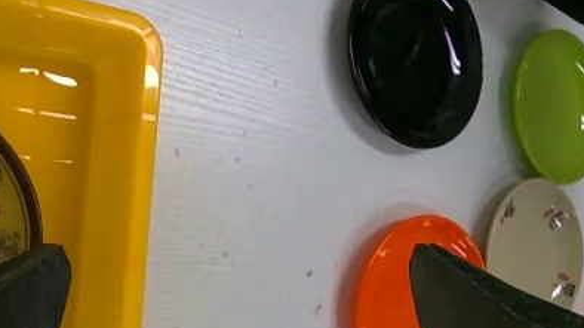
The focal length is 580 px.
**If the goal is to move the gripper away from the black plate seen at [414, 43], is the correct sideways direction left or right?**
left

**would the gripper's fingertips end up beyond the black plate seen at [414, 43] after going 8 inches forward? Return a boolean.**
false

